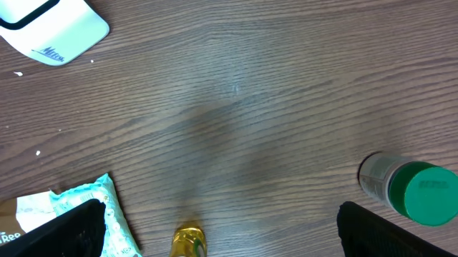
How far should the hand move laterally to line up with the bottle near x=409, y=184, in mm?
Answer: right 193
How far in front of the end effector tip, along its axis, is the bottle near x=409, y=184, in mm? Number only.
Answer: 126
